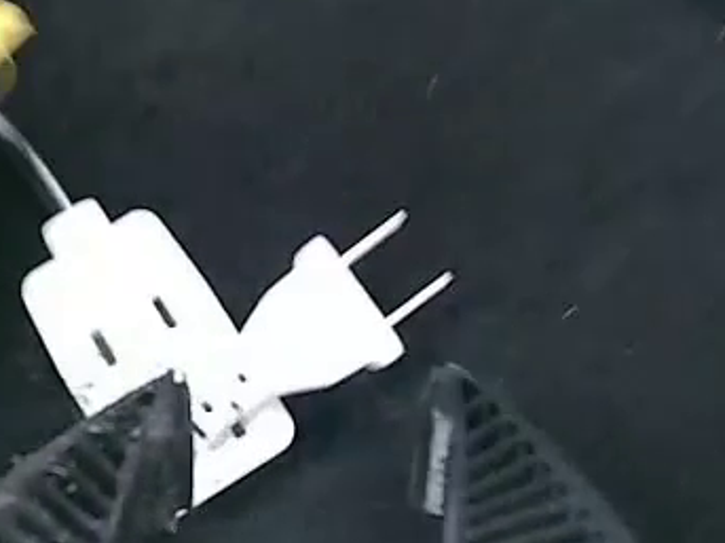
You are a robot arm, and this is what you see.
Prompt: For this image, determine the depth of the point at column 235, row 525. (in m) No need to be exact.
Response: Approximately 0.18 m.

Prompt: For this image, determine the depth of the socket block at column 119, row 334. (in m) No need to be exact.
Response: Approximately 0.17 m.

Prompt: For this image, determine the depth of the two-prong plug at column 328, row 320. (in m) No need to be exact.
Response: Approximately 0.17 m.

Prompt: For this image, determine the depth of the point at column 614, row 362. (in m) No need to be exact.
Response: Approximately 0.19 m.

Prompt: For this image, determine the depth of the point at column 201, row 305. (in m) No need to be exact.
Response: Approximately 0.17 m.

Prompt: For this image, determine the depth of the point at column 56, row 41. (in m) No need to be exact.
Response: Approximately 0.18 m.

